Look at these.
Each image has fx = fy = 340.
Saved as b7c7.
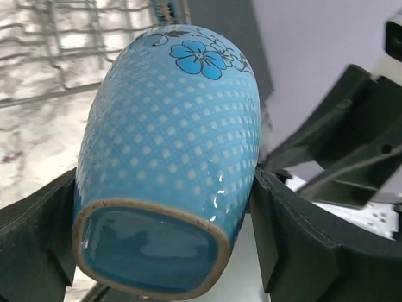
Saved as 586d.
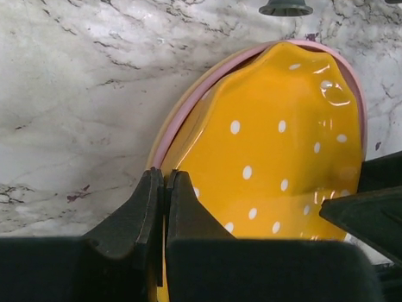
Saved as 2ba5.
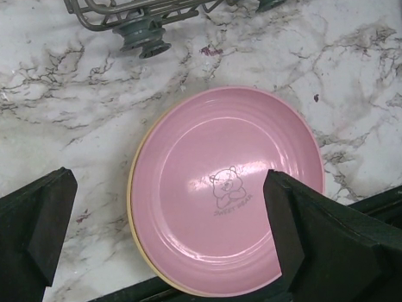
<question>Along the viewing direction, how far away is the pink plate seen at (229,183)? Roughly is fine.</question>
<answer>34 cm</answer>
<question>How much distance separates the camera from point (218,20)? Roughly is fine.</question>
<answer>35 cm</answer>
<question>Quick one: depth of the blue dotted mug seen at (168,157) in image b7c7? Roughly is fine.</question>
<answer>10 cm</answer>
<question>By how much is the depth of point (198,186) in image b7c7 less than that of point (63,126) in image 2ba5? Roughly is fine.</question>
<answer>18 cm</answer>
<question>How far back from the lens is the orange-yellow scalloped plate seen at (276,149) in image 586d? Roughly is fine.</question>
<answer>22 cm</answer>
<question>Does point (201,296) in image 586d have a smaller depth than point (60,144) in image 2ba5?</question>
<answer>yes</answer>
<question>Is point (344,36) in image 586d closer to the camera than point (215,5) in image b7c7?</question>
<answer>yes</answer>
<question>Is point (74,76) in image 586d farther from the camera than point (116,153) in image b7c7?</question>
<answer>yes</answer>
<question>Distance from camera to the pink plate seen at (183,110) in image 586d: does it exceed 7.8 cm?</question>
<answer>yes</answer>
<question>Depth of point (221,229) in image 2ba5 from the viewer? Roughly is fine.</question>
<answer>34 cm</answer>
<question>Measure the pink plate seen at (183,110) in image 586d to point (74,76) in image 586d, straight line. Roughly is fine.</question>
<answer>6 cm</answer>
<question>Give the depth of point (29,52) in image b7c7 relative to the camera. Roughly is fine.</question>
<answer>37 cm</answer>
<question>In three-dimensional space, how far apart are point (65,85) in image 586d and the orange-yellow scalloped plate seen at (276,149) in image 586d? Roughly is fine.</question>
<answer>13 cm</answer>
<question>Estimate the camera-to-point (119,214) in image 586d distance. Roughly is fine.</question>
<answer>9 cm</answer>
